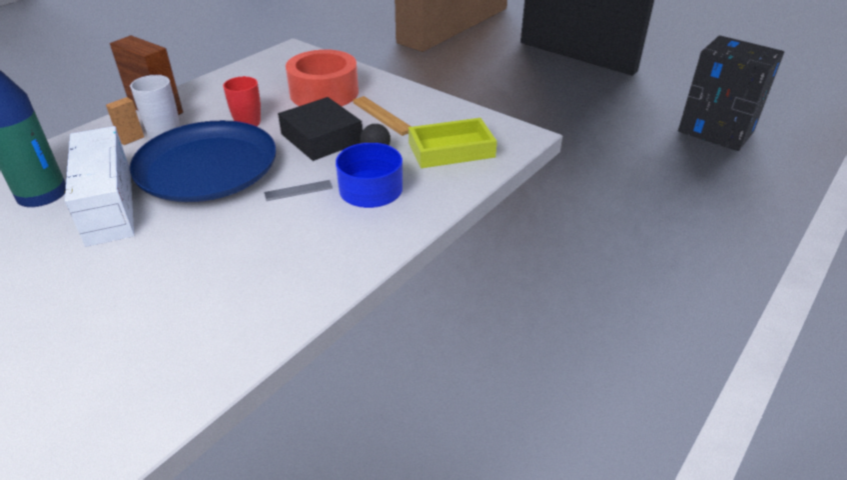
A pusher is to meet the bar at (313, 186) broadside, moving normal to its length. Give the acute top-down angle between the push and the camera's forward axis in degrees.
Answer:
approximately 19 degrees
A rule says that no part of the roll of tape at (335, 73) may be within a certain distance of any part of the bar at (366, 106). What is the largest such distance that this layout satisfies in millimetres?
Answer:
approximately 5 millimetres
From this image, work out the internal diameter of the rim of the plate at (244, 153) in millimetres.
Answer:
approximately 174 millimetres
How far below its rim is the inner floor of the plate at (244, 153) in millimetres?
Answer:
approximately 18 millimetres
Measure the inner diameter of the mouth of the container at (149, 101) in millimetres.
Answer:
approximately 45 millimetres
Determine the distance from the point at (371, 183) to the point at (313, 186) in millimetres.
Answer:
approximately 91 millimetres
